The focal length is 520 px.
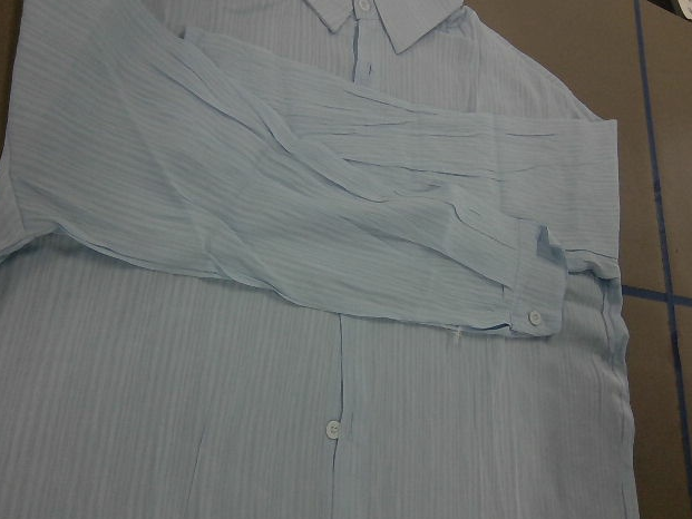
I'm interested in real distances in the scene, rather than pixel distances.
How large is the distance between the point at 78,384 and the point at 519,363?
0.342 meters

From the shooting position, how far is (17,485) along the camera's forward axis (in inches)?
11.33

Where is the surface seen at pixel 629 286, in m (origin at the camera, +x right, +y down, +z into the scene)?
(0.291, 0.028, 0.532)

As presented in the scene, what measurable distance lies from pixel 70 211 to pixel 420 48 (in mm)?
338

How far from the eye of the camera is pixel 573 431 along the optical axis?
17.93 inches

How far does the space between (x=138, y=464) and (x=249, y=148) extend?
229 millimetres

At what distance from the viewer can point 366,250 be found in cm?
40.9

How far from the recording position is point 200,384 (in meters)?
0.338

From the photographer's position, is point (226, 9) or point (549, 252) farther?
point (549, 252)

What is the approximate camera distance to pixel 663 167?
1.974ft

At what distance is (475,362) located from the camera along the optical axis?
43.1 cm

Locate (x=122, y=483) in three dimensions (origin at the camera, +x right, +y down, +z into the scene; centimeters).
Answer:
(-13.4, 13.4, 30.8)

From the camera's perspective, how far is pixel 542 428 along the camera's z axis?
443 mm

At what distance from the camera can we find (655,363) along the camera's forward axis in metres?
0.521

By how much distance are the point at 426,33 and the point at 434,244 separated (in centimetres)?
21.1

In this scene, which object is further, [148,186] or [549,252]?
[549,252]

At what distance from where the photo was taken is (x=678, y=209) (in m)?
0.595

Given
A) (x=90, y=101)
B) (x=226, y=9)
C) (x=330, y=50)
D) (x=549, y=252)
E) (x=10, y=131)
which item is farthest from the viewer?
(x=549, y=252)

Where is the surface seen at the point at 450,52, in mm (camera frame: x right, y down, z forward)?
(101, -200, 503)

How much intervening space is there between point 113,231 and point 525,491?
0.373 meters

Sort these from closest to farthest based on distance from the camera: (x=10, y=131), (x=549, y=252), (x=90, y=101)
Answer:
(x=10, y=131) < (x=90, y=101) < (x=549, y=252)

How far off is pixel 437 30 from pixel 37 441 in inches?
18.43

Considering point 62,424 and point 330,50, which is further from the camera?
point 330,50
